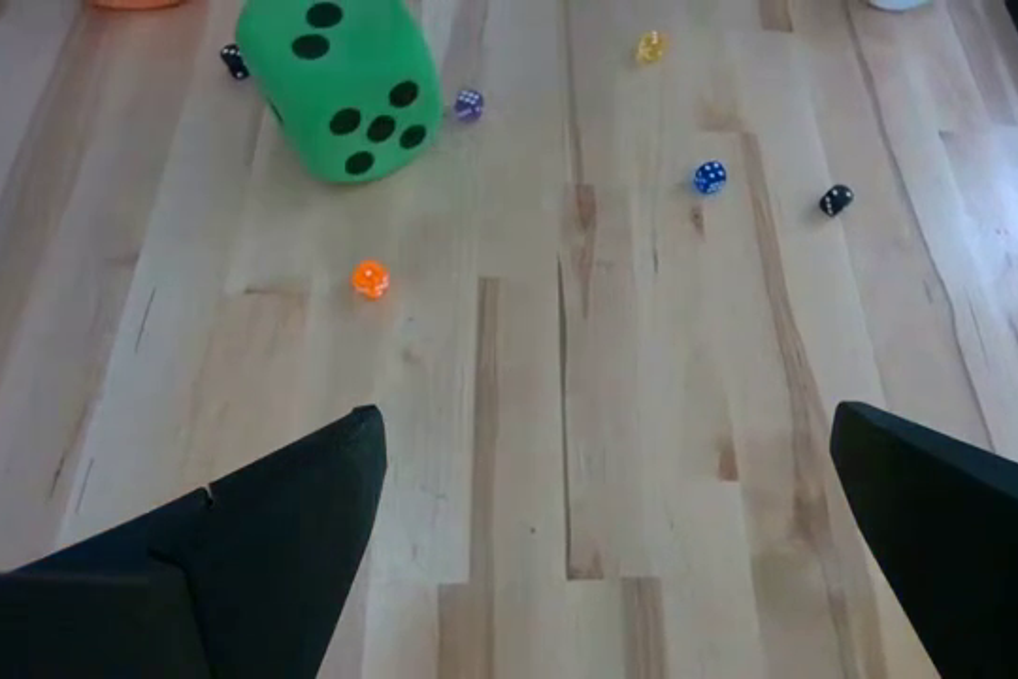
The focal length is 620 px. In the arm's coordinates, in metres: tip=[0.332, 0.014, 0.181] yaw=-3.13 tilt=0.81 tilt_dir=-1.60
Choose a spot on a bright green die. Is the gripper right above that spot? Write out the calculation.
Bright green die: pixel (338, 59)
Going straight down, the gripper lands at: (570, 560)
Gap right in the picture ≈ -0.115 m
Gap up in the picture ≈ 0.209 m
Picture right, in the arm's axes = (cos(yaw), sin(yaw)) = (cos(-3.13), sin(-3.13)) = (-1.000, -0.012)
Picture up, in the arm's axes = (-sin(yaw), cos(yaw)) = (0.012, -1.000)
Move = gap right × picture right + gap up × picture up = -0.115 × (-1.000, -0.012) + 0.209 × (0.012, -1.000) = (0.118, -0.208) m
Target = tip + move = (0.332, 0.014) + (0.118, -0.208) = (0.450, -0.194) m
Distance to move = √(0.118² + (-0.208)²) = 0.239 m
Lined up (within 0.02 m)? 0.239 ≥ 0.02, so no
